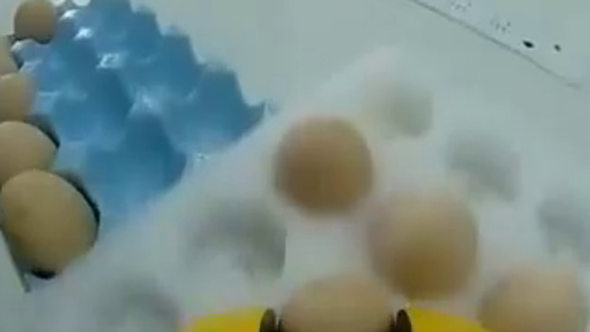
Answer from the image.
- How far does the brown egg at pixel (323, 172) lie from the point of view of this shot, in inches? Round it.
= 6
